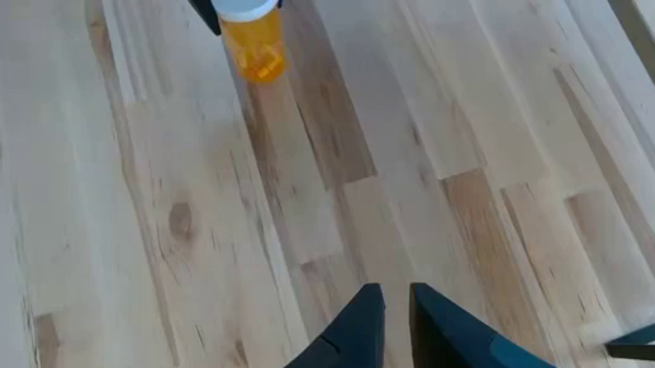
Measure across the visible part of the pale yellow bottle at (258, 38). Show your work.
Real span: about 4.0 cm
Edges: (225, 43), (280, 35)
Apparent span = sqrt((280 - 225)^2 + (43 - 35)^2) = 56 px
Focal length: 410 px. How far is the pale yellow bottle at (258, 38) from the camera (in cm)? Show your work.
Depth = focal length * real span / apparent span = 410 * 4.0 / 56 = 29.3 cm
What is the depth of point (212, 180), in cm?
31.5
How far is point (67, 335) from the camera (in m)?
0.280
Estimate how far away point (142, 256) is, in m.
0.297
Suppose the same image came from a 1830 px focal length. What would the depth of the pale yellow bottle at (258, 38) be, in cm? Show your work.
Depth = focal length * real span / apparent span = 1830 * 4.0 / 56 = 130.7 cm
